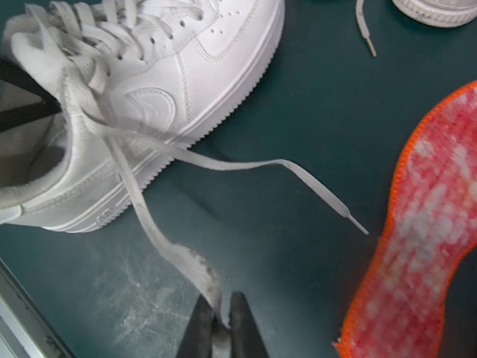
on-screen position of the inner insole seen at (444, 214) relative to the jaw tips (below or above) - above
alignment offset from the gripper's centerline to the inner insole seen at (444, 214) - 159 mm to the right and 28 mm down
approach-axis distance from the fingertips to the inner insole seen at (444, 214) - 92 mm
